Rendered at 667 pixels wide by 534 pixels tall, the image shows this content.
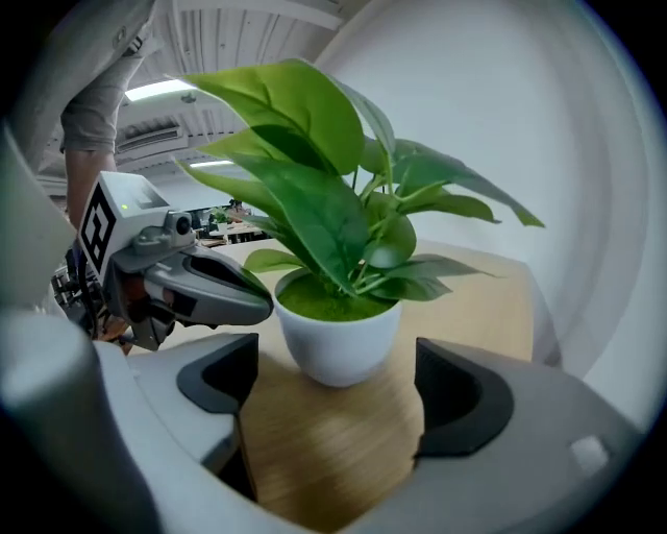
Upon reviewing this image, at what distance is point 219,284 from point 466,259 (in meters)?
0.611

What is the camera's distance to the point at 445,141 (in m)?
0.520

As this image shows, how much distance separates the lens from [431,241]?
2.283 feet

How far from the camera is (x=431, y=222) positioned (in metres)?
0.690

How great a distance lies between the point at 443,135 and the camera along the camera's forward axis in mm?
517

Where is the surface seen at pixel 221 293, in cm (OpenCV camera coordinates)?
(-8.1, 2.2, 9.9)

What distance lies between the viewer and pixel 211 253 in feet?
0.456

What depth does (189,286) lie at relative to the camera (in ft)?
0.283

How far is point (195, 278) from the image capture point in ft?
0.317

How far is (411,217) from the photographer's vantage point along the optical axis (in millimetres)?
784

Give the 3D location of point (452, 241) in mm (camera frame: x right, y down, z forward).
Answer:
(547, -100, 616)

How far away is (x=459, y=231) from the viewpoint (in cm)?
58.1

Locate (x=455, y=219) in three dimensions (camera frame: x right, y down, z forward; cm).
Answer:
(54.6, -19.5, 58.4)
